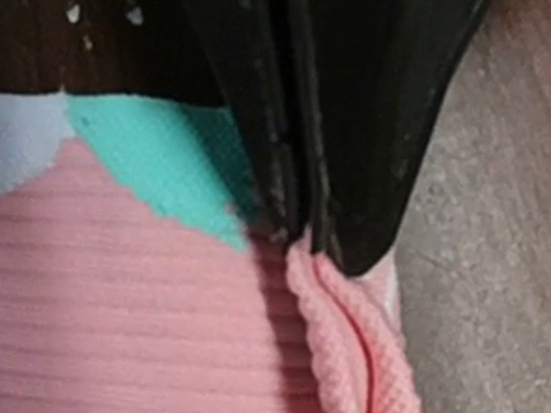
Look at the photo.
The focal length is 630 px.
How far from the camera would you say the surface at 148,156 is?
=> 11 centimeters.
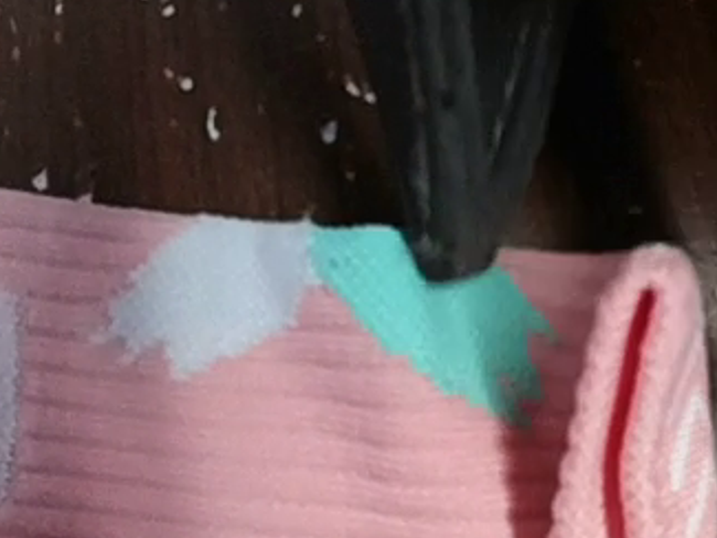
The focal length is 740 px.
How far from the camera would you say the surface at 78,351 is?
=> 10 centimeters.
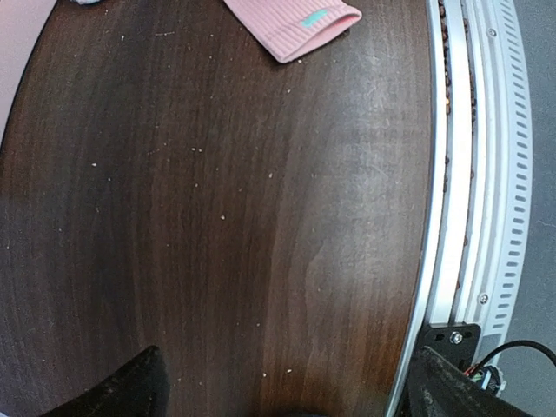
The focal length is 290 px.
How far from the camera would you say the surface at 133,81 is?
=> 21 centimeters.
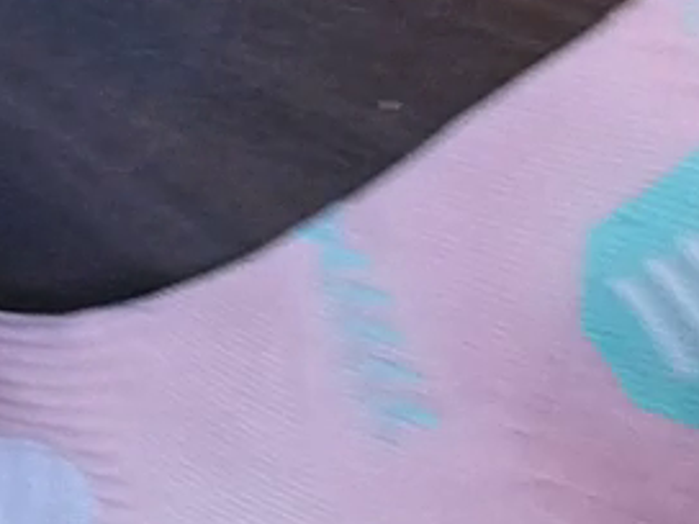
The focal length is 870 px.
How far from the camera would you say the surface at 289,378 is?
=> 18 centimeters.
